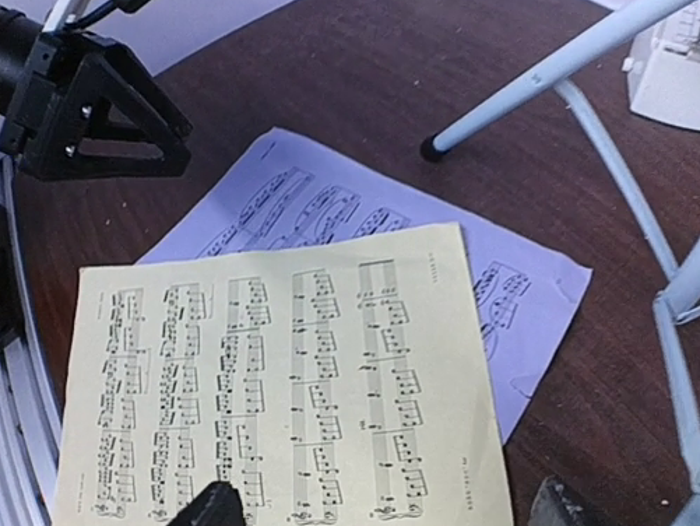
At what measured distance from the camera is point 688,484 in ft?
0.664

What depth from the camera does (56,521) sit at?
0.251 m

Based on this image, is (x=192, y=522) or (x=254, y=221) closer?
(x=192, y=522)

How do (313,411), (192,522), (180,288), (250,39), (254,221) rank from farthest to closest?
(250,39)
(254,221)
(180,288)
(313,411)
(192,522)

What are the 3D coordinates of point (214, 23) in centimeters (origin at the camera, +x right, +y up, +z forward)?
(-18.9, 32.5, 57.4)

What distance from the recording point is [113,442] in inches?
11.00

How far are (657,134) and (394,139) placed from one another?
23.4 centimetres

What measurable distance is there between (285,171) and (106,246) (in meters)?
0.173

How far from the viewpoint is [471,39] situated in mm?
455

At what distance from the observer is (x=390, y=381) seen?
0.275m

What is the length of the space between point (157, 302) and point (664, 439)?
1.153 feet

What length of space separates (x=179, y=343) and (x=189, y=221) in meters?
0.110

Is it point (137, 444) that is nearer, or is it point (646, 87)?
point (137, 444)

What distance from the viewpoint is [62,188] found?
0.445 meters

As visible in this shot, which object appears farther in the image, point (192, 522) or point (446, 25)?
point (446, 25)

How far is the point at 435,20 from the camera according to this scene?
48.7 centimetres

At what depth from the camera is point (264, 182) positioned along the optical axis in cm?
38.3

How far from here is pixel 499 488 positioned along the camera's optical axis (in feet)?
0.744

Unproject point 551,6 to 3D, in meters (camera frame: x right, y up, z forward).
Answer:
(0.240, 0.310, 0.478)

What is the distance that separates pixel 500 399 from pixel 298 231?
0.609ft

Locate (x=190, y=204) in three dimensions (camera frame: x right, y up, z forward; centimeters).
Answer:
(-13.6, 4.9, 38.8)

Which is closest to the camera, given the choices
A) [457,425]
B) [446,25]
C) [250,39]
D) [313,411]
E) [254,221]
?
[457,425]

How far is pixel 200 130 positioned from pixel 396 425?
0.337 m
